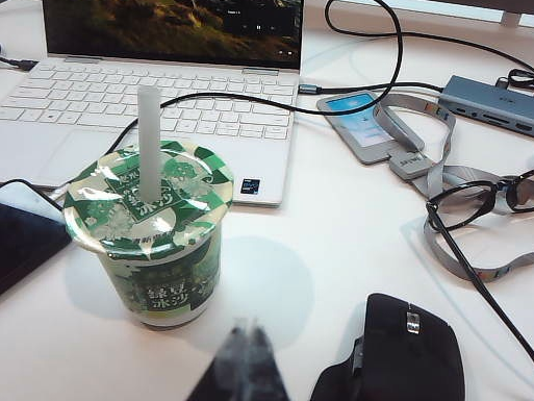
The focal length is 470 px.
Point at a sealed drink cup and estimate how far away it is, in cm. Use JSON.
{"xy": [153, 234], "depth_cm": 23.6}
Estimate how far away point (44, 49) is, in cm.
57.7
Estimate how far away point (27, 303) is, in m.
0.311
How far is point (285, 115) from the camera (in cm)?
46.5
